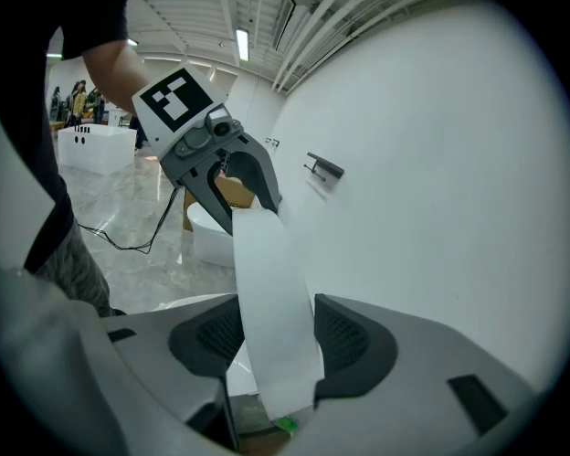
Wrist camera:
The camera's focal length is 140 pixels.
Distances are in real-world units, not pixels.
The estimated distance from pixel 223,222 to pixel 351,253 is 47 centimetres.
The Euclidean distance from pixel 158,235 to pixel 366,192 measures 156 centimetres.
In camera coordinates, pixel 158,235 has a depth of 99 centimetres.
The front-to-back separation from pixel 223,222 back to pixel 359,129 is 42 centimetres.
